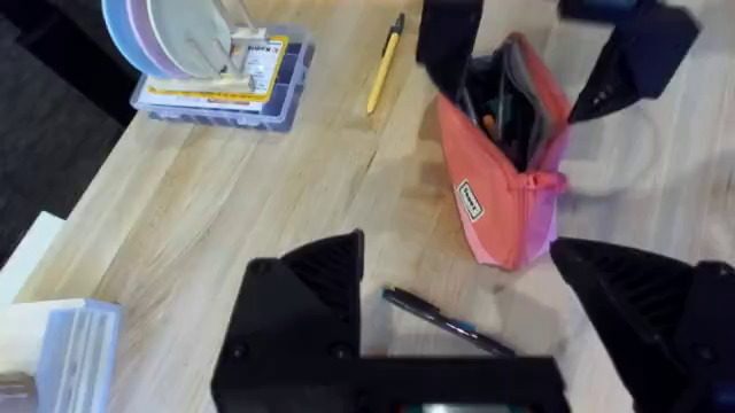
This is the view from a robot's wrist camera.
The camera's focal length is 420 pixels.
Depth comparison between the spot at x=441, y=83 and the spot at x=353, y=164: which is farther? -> the spot at x=353, y=164
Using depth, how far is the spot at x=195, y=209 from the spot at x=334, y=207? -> 16.0 cm
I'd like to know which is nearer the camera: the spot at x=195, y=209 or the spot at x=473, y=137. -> the spot at x=473, y=137
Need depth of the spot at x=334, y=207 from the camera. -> 44.7 cm
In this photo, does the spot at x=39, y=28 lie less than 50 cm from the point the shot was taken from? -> no
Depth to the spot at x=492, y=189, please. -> 35.4 cm
